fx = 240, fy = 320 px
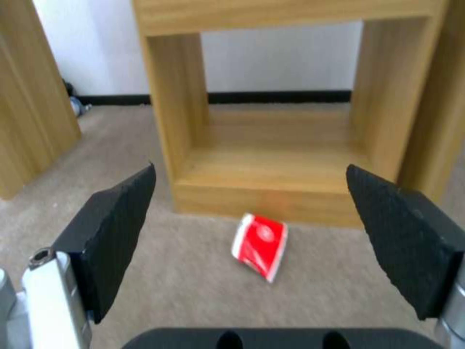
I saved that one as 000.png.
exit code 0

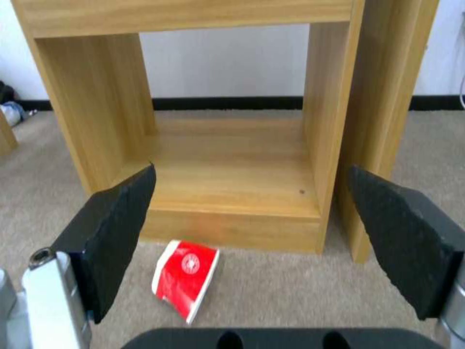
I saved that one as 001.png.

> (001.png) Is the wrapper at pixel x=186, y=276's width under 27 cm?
Yes
